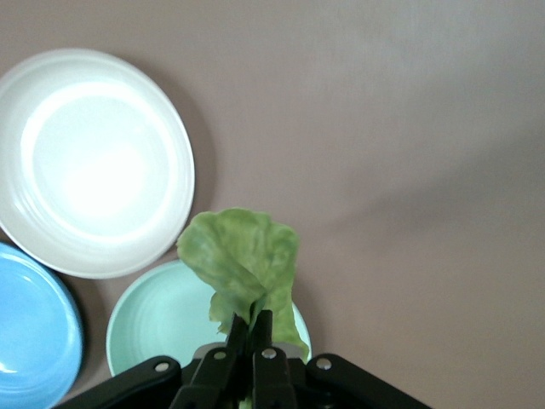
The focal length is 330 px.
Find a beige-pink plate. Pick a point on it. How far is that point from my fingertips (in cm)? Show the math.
Where the fingertips would meet: pixel (252, 325), depth ≈ 16.4 cm
Beige-pink plate: pixel (94, 163), depth ≈ 30.6 cm
Forward = object depth - fingertip depth = 30.6 - 16.4 = 14.2 cm
Right of the fingertips ≈ -15.7 cm
Down from the fingertips ≈ -10.0 cm
Straight-line distance = √(forward² + right² + down²) = √(14.2² + (-15.7)² + (-10.0)²) = 23.4 cm
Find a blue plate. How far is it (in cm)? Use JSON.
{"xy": [34, 333], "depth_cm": 34.0}
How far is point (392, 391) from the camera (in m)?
0.095
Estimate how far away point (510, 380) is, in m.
0.319
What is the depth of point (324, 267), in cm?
31.2
